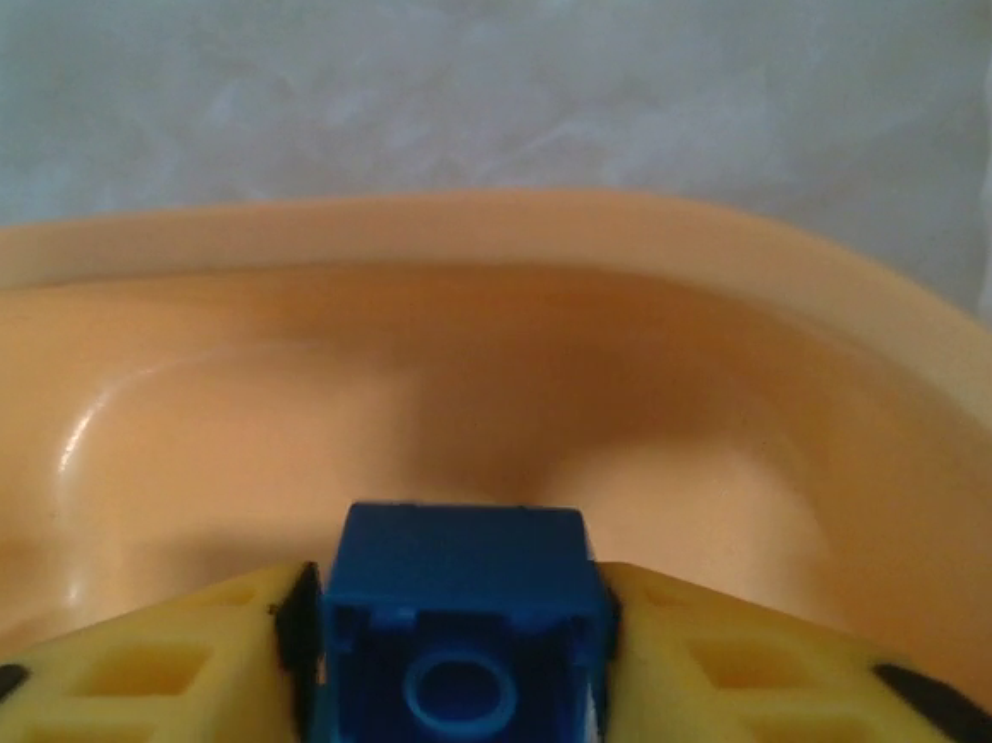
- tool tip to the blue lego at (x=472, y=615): 15 millimetres
